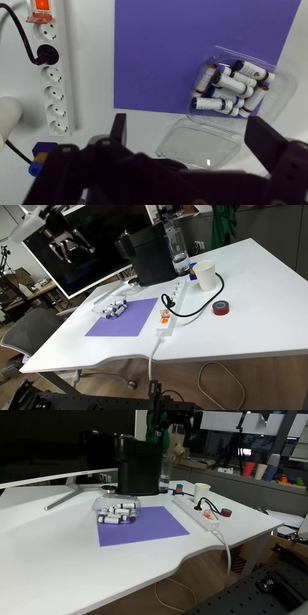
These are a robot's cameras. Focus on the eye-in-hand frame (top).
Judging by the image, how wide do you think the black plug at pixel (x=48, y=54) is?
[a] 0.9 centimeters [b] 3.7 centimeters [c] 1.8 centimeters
[b] 3.7 centimeters
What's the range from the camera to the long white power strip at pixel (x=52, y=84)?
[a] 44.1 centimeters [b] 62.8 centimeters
[a] 44.1 centimeters
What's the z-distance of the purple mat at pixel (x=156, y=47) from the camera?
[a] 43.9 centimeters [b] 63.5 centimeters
[a] 43.9 centimeters
